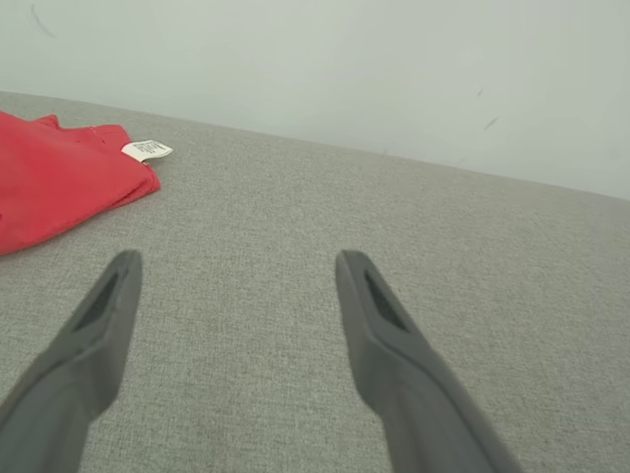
From where the picture was taken, the spot at (402, 223) is about 37 cm away.
From where the picture was taken, the spot at (210, 99) is about 58 cm away.
From where the picture was taken, the spot at (143, 127) is about 41 cm away.
From where the picture was taken, the spot at (428, 247) is about 35 cm away.
